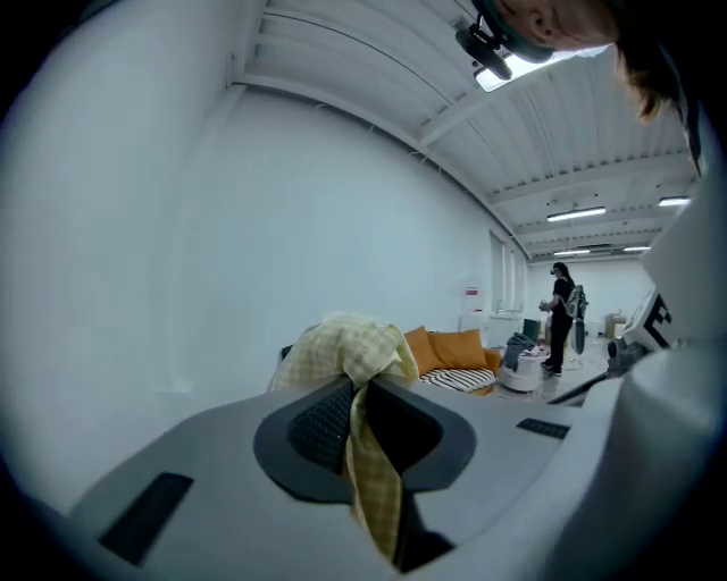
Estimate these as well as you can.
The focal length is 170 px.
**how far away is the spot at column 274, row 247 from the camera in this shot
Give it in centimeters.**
97.2 cm

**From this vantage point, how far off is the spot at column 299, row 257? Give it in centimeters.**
105.1 cm

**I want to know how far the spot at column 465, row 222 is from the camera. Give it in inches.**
84.4 in

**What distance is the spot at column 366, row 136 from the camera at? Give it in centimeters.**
134.6 cm

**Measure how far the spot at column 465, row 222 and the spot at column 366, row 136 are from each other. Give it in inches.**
68.6 in

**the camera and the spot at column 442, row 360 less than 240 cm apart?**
yes

